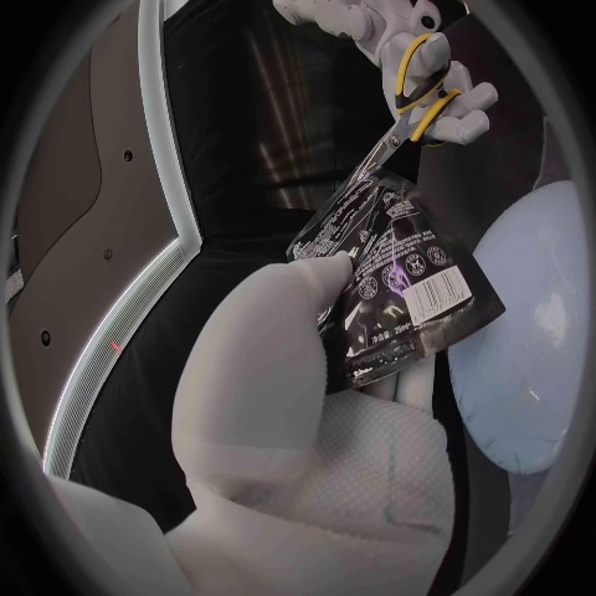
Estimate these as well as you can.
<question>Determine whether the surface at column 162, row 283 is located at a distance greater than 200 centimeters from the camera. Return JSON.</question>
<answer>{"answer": false}</answer>
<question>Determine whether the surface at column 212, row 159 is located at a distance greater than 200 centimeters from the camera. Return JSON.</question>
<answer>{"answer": false}</answer>
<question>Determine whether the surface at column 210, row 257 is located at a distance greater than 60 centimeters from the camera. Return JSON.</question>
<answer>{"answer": true}</answer>
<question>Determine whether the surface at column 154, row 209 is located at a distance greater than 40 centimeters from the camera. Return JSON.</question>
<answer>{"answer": true}</answer>
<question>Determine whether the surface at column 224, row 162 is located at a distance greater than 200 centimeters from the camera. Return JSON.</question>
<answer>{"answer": false}</answer>
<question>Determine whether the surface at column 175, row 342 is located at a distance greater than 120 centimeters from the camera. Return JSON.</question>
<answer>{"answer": false}</answer>
